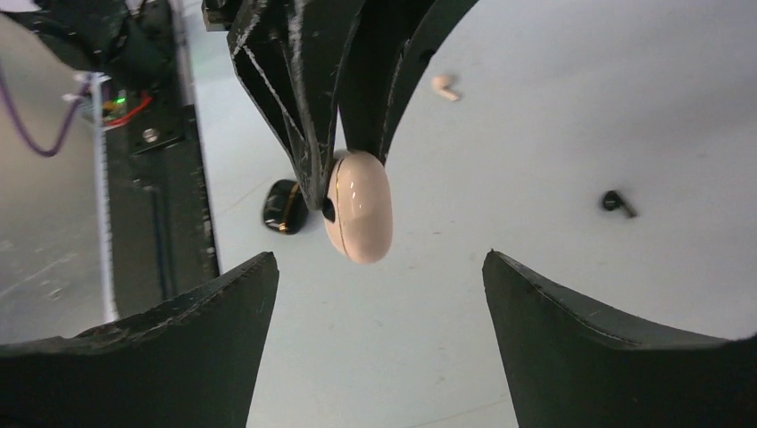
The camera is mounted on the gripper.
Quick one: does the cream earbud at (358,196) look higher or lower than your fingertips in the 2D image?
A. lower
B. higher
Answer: B
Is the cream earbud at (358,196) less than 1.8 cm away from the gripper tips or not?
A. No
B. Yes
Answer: A
